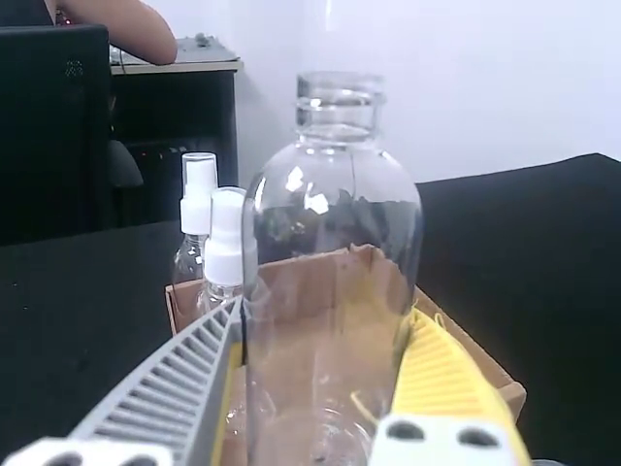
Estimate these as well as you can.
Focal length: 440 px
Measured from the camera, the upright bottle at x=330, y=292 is 9.9 centimetres away.
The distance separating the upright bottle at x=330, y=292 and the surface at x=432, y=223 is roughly 44.6 centimetres.
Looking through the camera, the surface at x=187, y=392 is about 9.0 centimetres away.
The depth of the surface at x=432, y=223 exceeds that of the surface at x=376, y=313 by 41.4 centimetres.
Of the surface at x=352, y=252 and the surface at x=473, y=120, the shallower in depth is the surface at x=352, y=252.
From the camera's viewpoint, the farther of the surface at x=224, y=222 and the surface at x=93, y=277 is the surface at x=93, y=277.
